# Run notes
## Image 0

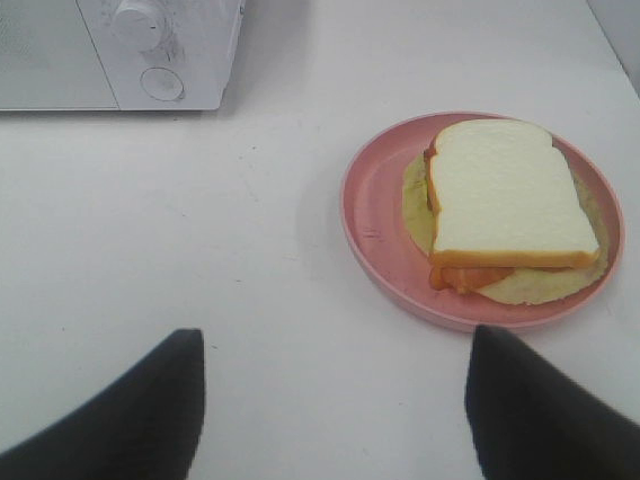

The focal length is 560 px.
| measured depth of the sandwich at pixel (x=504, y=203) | 393 millimetres |
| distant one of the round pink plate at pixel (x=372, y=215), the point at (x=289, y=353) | the round pink plate at pixel (x=372, y=215) |
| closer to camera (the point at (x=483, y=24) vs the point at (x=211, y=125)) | the point at (x=211, y=125) |
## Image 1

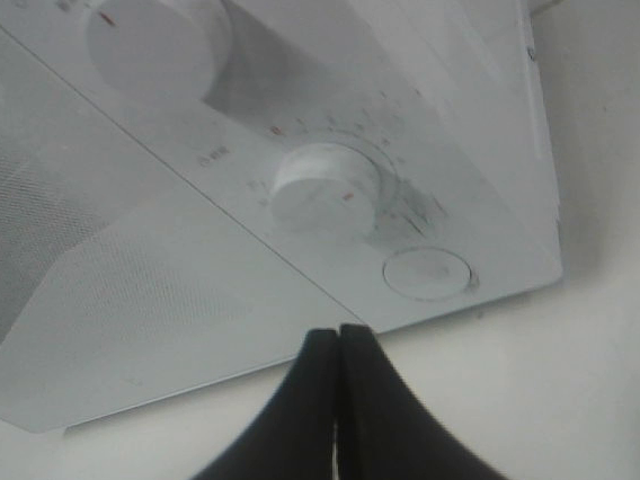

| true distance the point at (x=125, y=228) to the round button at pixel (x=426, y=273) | 128 millimetres |
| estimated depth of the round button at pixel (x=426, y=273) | 234 millimetres |
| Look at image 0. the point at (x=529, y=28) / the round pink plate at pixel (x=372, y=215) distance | 344 millimetres |
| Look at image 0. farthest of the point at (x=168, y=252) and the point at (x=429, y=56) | the point at (x=429, y=56) |
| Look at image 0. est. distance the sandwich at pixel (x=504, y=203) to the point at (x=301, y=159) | 192 millimetres |
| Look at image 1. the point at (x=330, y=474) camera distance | 70 millimetres |
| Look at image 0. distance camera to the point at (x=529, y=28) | 631 millimetres |
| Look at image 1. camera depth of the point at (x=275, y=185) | 191 millimetres |
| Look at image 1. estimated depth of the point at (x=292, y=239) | 230 millimetres |
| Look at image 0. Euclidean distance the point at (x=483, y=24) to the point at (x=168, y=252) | 443 millimetres |
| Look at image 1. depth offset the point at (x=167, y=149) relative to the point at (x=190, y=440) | -153 millimetres |
